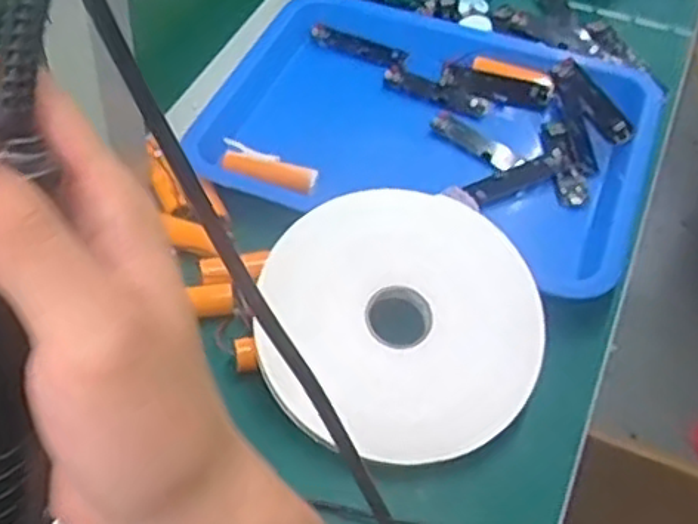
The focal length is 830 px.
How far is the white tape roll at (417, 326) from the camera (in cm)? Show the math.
Edge pixels: (252, 326), (545, 326)
Physical size ≈ 18.6 cm
Size in the image = 545 − 252 = 293 px
Depth = focal length × physical size / size in the image = 830 × 18.6 / 293 = 52.7 cm
